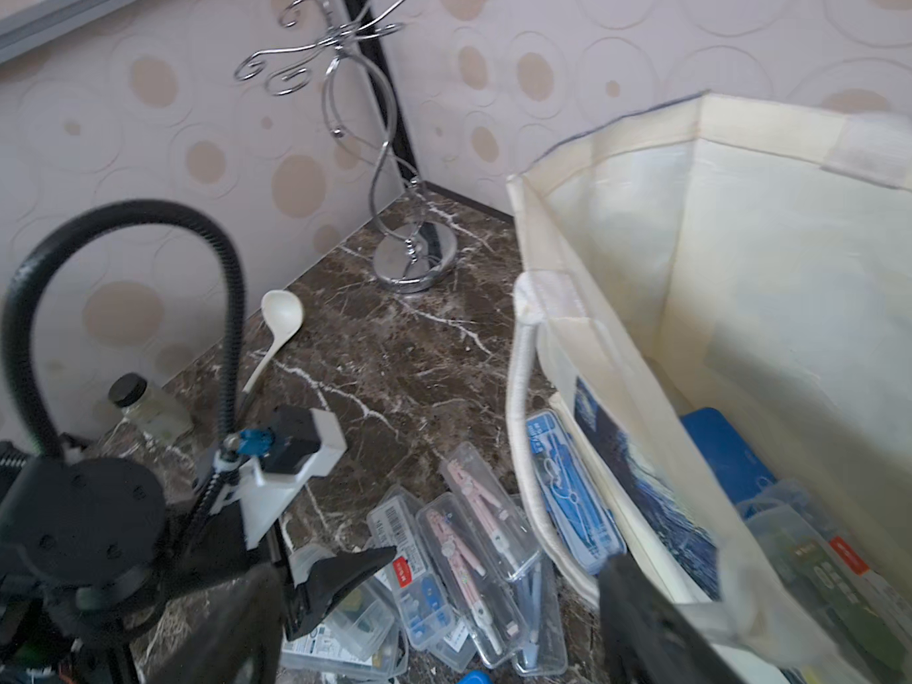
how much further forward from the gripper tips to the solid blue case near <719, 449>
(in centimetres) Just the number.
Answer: 25.8
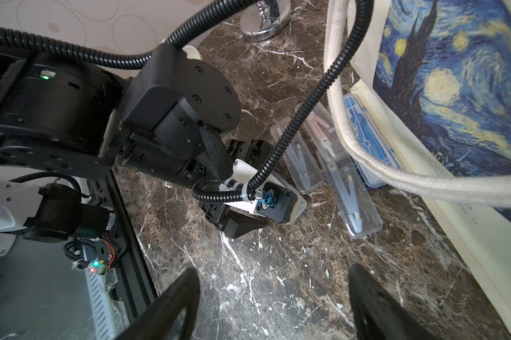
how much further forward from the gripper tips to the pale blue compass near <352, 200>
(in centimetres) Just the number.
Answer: 16.2
